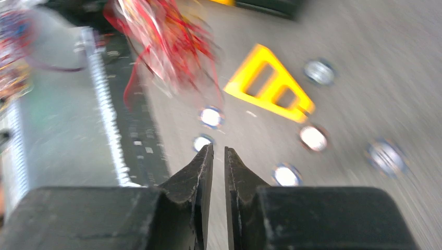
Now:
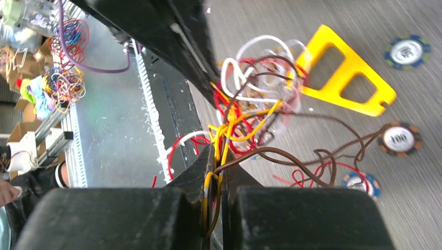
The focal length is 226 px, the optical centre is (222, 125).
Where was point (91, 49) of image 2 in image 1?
[40, 44]
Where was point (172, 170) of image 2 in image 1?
[127, 169]
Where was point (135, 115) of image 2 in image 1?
[87, 115]
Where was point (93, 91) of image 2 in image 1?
[40, 88]
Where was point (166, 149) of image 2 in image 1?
[120, 148]
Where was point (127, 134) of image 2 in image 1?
[78, 133]
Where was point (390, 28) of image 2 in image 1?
[309, 53]
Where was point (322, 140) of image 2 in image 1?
[258, 138]
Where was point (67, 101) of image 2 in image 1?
[8, 96]
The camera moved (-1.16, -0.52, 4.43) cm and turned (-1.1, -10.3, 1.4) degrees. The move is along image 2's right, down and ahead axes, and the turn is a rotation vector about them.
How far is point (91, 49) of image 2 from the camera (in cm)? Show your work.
Match in image 1: (40, 44)
Lens distortion: small
Corrected for the turn = (40, 44) rotated by (1.1, 10.3, -1.4) degrees = (97, 52)
Shift in x = 97 - 91 = 6 px, too small to triangulate
Depth by eye: about 69.8 cm
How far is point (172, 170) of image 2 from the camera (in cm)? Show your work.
Match in image 1: (127, 169)
Lens distortion: small
Corrected for the turn = (127, 169) rotated by (1.1, 10.3, -1.4) degrees = (173, 164)
Shift in y = 164 - 170 = -6 px, too small to triangulate
Depth by eye: about 46.2 cm
